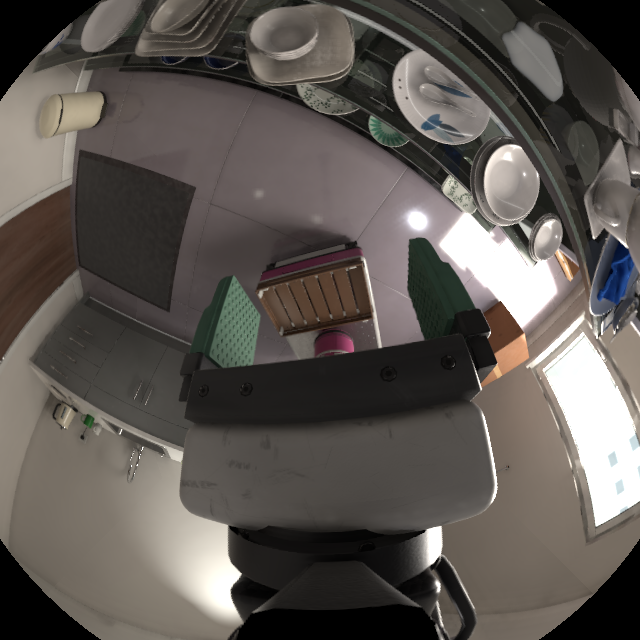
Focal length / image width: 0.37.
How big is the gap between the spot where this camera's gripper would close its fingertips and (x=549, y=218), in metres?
0.794

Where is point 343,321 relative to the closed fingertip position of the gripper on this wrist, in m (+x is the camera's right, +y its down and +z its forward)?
(0.119, 0.030, 1.072)

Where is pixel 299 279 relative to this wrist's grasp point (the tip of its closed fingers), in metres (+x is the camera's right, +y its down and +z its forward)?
(-0.092, -0.156, 0.883)

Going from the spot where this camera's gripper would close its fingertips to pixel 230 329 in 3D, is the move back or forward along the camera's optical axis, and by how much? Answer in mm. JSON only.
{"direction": "back", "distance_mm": 18}

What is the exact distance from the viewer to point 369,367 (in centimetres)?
6.4

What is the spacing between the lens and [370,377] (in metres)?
0.062

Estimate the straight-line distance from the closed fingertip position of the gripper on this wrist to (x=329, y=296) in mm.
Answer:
1003

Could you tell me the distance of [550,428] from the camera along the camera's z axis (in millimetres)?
1147

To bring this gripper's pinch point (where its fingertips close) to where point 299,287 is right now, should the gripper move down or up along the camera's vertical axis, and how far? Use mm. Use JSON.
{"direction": "up", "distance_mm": 132}

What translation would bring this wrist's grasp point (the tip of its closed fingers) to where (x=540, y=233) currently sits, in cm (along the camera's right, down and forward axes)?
(67.8, -24.5, 32.6)

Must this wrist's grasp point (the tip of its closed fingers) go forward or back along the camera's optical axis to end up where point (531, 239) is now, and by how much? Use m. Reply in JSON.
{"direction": "forward", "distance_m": 0.337}

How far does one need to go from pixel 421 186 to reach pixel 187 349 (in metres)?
2.034

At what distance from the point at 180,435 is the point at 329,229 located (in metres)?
1.586

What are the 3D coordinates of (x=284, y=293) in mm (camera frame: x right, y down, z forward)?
(-172, -128, 1119)

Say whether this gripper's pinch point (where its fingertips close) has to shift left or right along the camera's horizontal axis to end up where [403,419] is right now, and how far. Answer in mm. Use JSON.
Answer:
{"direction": "right", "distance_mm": 19}

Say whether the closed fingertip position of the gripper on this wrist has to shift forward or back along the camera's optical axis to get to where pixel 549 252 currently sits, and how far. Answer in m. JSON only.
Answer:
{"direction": "forward", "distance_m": 0.346}

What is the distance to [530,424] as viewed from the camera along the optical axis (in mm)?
1353

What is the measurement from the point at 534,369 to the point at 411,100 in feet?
8.182

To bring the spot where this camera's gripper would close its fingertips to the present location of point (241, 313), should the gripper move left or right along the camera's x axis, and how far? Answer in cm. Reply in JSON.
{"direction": "left", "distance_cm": 4.6}

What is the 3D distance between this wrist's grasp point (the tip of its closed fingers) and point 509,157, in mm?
626
